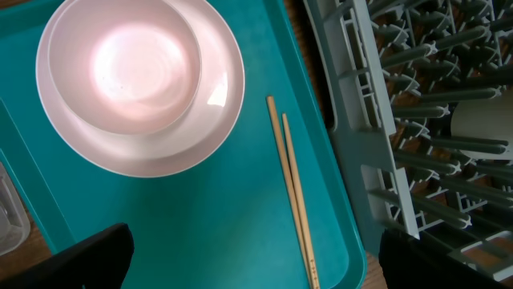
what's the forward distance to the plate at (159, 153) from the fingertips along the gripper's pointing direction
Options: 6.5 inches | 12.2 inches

6.5 inches

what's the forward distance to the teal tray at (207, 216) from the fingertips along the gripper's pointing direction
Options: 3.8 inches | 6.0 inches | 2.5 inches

6.0 inches

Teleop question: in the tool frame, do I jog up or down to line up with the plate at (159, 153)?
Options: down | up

down

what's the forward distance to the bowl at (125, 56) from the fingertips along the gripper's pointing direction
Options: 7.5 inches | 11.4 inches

7.5 inches

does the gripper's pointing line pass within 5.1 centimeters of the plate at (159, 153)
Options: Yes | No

No

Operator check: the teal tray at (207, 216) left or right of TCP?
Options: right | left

left

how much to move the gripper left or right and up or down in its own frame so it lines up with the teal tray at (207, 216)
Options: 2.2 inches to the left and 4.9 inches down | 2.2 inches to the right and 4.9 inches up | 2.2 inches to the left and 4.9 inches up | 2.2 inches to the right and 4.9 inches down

2.2 inches to the left and 4.9 inches down

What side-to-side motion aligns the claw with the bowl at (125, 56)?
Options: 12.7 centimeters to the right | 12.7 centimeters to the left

12.7 centimeters to the left

